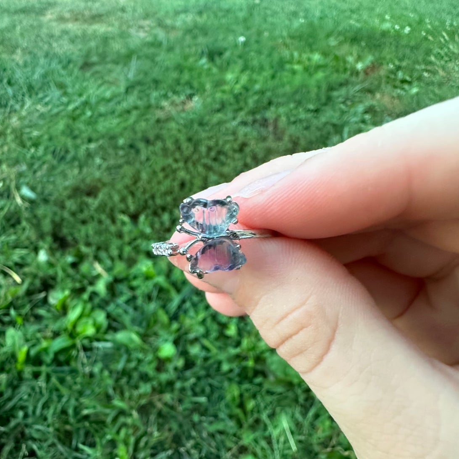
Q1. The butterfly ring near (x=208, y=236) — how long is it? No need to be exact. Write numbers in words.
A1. Nineteen millimetres.

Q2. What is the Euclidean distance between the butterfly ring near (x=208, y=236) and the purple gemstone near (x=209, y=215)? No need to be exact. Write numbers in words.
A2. Four millimetres.

